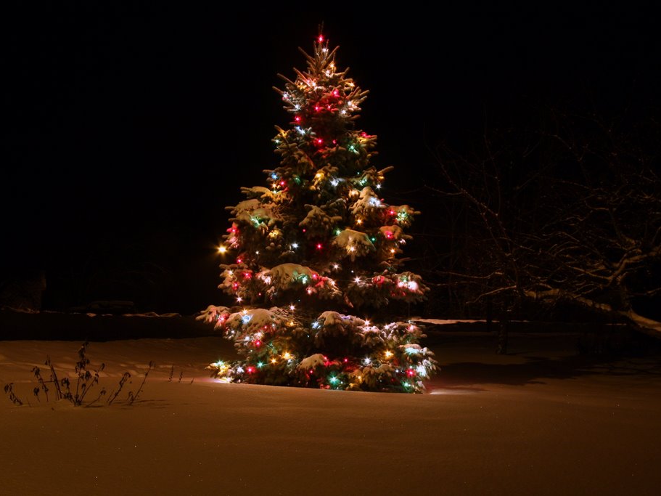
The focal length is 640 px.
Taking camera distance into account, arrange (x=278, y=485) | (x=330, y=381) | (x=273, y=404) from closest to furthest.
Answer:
1. (x=278, y=485)
2. (x=273, y=404)
3. (x=330, y=381)

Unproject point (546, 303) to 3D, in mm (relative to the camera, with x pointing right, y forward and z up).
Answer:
(4845, 14415, -1252)

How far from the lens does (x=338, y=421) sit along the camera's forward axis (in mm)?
6780

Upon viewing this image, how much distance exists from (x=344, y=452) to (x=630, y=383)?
1256 centimetres

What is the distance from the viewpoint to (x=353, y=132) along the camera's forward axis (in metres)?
12.6

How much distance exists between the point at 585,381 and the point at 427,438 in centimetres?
1139

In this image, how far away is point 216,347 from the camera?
2388 centimetres

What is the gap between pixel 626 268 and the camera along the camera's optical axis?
1434 centimetres

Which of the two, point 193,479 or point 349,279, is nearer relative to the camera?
point 193,479

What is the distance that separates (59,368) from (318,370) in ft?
19.5

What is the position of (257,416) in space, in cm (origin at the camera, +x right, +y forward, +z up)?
(-79, 690, -182)

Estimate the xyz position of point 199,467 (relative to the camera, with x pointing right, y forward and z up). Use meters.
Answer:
(-1.00, 4.83, -1.66)

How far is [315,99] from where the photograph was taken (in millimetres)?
12465

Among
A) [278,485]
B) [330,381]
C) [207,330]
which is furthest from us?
[207,330]

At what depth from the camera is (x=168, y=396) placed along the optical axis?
8.22 metres

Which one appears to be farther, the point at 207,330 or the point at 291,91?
the point at 207,330

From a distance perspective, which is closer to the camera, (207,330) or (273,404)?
(273,404)

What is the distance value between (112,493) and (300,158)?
28.3 feet

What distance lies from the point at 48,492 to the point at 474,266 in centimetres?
1628

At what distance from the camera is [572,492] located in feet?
14.8

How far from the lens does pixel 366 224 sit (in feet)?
40.2

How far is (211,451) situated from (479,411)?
3.78 m

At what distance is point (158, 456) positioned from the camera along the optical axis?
5.10 metres
